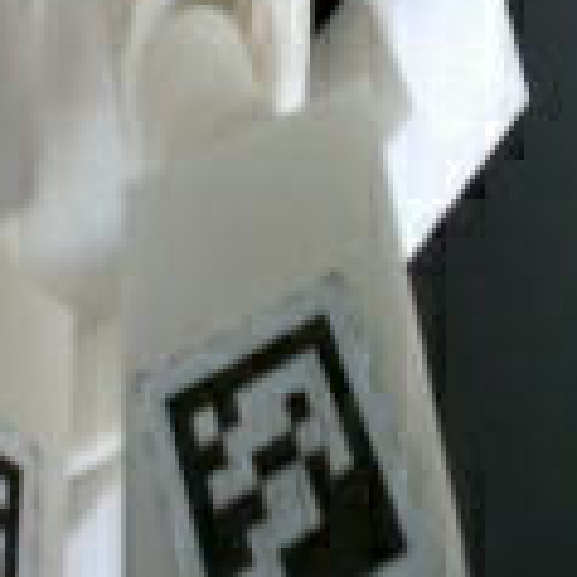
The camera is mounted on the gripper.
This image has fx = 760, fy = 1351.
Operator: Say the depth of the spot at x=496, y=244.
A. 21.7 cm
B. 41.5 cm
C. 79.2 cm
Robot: A. 21.7 cm
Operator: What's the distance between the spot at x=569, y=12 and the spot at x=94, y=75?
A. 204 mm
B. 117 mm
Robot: B. 117 mm
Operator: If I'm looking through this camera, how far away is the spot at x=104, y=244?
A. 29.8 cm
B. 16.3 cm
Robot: B. 16.3 cm
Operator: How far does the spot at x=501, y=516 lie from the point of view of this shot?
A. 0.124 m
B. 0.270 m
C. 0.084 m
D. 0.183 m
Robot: B. 0.270 m
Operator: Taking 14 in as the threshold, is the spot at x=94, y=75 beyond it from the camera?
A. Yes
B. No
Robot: B. No
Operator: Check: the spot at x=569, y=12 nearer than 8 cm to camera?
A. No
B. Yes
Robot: A. No
